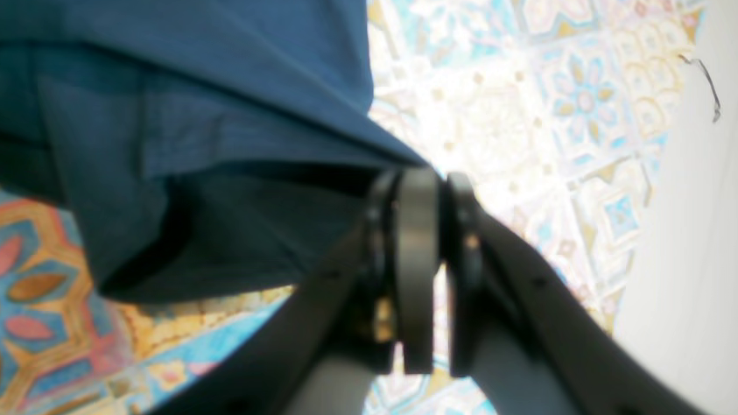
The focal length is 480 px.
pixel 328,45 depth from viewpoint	251 mm
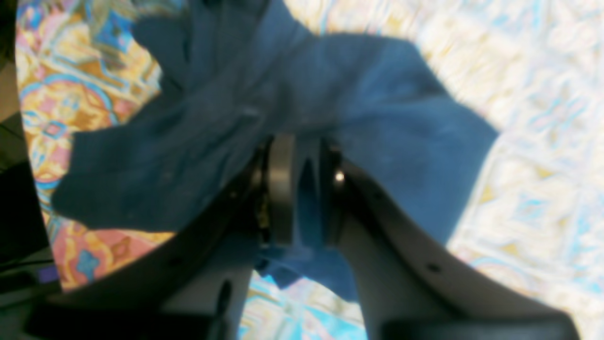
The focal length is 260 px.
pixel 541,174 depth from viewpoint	211 mm
